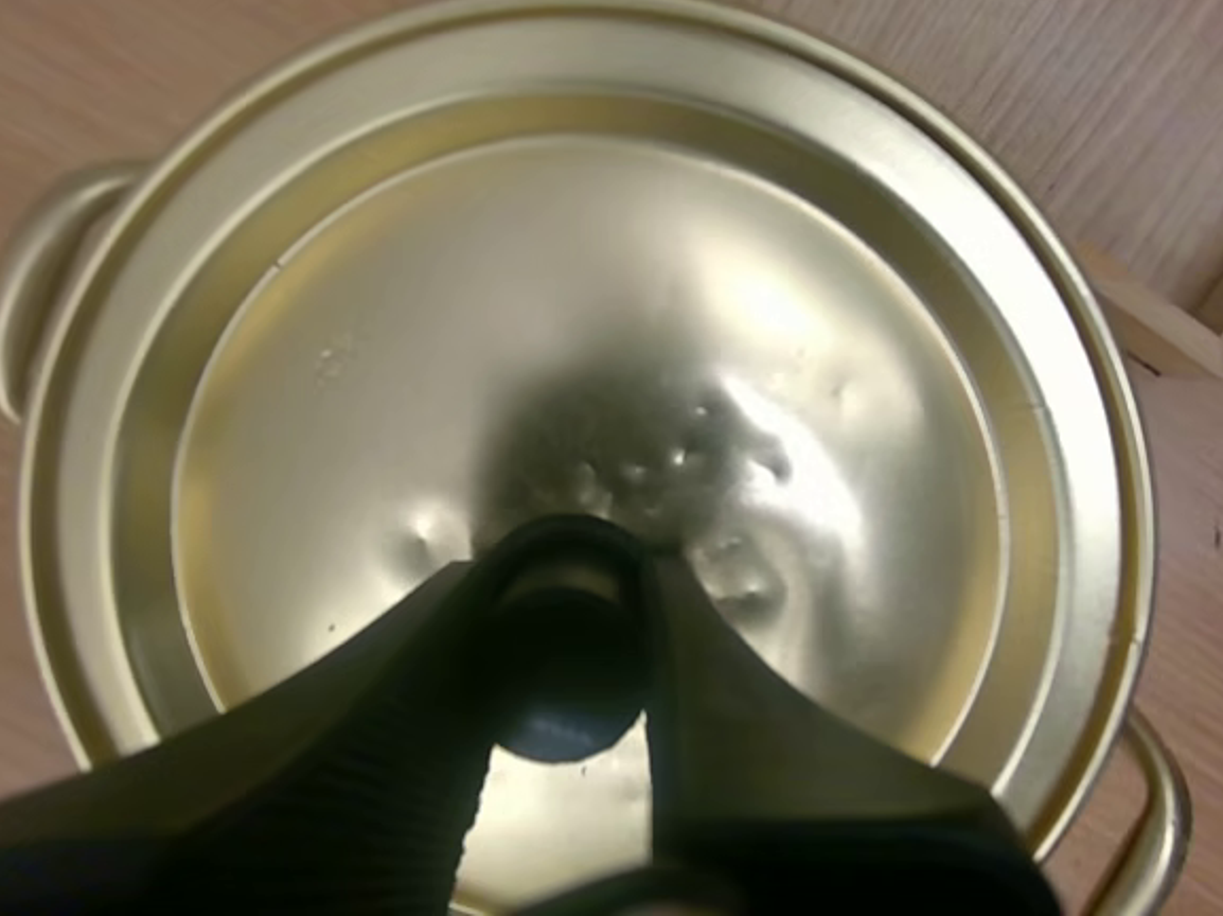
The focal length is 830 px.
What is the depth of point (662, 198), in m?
0.127
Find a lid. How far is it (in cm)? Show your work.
Location: (626, 257)
Edge pixels: (51, 345), (1141, 452)
Size in pixels = √((1141 - 51)² + (452 - 345)²) = 1095 px
Physical size ≈ 16.4 cm
Distance from the camera = focal length × physical size / size in pixels = 830 × 16.4 / 1095 = 12.4 cm
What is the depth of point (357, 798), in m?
0.075
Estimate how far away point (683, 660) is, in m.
0.085
